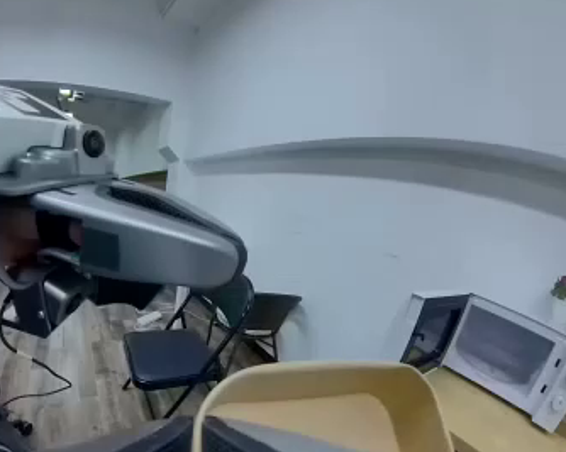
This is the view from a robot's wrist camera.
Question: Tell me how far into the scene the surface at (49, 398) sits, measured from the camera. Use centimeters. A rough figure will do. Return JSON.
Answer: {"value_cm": 71}

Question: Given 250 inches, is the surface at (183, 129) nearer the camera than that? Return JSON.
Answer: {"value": true}

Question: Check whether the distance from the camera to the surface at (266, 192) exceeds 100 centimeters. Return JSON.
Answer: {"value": true}

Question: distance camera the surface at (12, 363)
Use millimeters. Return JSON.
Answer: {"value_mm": 778}

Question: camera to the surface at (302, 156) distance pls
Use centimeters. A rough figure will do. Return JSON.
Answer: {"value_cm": 173}

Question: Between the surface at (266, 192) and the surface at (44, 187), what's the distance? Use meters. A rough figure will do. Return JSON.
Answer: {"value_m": 1.86}

